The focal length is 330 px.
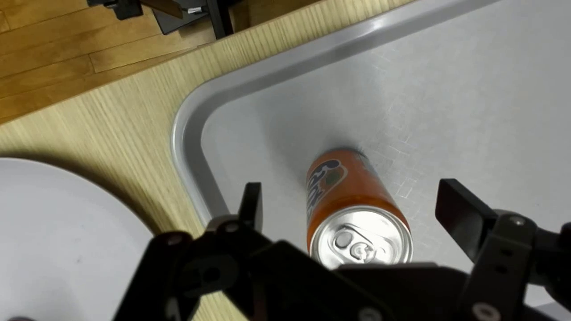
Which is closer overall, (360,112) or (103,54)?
(360,112)

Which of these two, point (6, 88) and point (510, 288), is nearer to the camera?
point (510, 288)

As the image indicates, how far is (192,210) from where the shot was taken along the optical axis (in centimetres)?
29.0

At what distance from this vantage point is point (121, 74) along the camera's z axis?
1.075 m

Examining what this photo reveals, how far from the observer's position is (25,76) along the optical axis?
1.085 meters

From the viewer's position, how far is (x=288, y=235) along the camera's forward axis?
0.957 ft

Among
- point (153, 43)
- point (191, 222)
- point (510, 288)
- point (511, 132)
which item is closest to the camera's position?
point (510, 288)

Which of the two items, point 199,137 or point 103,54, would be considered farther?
point 103,54

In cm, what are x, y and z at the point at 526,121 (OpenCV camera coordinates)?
(18.4, -3.0, 25.2)

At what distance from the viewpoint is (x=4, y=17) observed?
40.41 inches

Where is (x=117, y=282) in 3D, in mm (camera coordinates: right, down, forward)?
(-162, 116, 312)

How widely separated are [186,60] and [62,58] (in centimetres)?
106.8

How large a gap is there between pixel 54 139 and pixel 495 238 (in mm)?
319

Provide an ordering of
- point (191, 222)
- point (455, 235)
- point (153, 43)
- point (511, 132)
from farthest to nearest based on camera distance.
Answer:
point (153, 43) > point (191, 222) > point (511, 132) > point (455, 235)

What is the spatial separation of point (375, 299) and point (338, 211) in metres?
0.089

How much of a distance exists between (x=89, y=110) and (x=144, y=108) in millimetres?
46

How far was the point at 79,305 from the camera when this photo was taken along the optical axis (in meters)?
0.323

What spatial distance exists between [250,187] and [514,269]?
10.2cm

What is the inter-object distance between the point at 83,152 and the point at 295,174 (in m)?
0.182

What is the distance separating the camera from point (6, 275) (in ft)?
1.039

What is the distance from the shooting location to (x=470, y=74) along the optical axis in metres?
0.245

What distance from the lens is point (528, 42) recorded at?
0.236 meters

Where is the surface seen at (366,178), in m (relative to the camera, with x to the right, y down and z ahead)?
(0.048, 0.011, 0.199)
